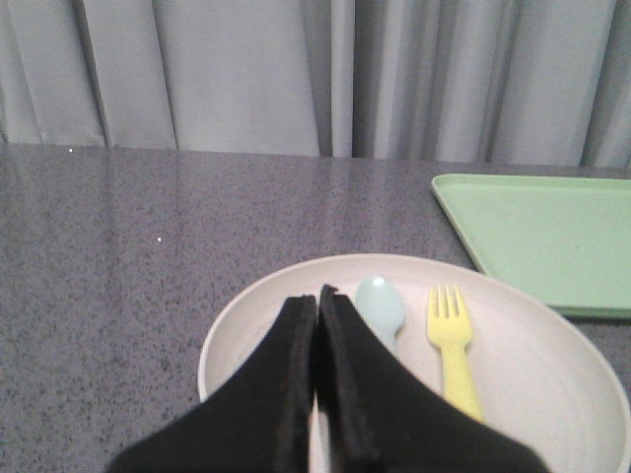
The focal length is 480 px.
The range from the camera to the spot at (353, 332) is 9.8 centimeters.
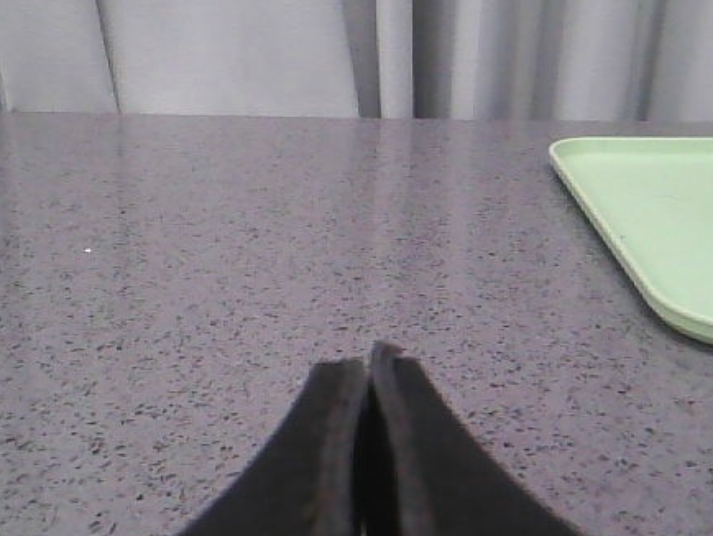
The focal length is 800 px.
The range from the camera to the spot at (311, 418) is 10.0 centimeters.
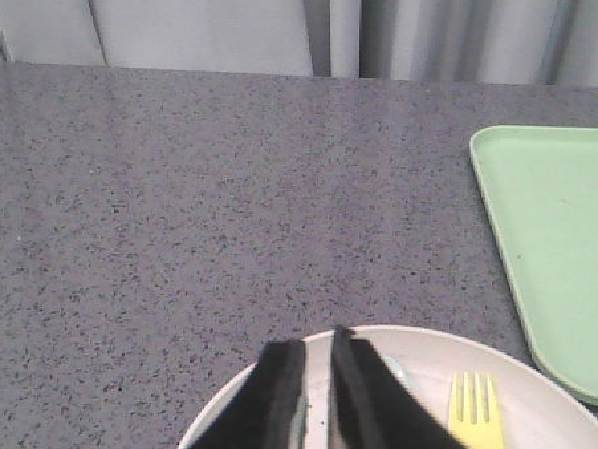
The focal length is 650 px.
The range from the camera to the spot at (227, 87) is 58.4 centimeters.
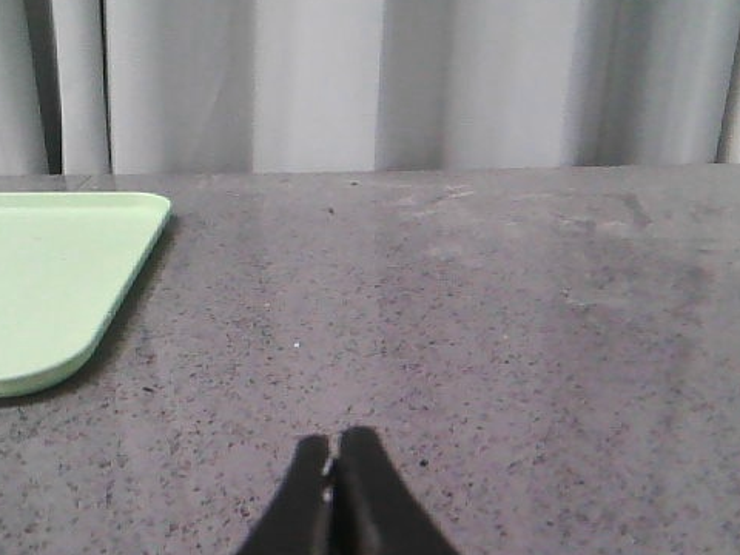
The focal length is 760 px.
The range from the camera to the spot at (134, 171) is 65.6 centimeters.
